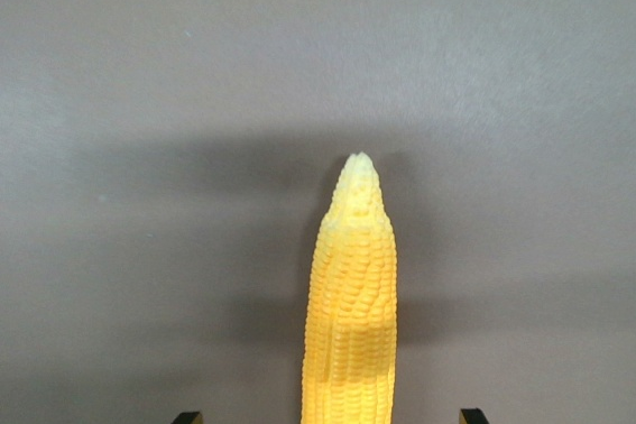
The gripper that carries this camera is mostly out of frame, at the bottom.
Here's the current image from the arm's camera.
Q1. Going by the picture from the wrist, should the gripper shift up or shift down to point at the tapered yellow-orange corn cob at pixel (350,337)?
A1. To be aimed dead at the tapered yellow-orange corn cob at pixel (350,337), I should move in my camera view up.

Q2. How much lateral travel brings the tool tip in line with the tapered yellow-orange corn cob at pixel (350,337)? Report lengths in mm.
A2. Taken left-right from the claw, the tapered yellow-orange corn cob at pixel (350,337) is located 6 millimeters to the right.

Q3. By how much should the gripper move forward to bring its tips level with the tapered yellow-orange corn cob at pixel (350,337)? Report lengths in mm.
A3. The gripper's remaining advance to be level with the tapered yellow-orange corn cob at pixel (350,337) is 52 millimeters.

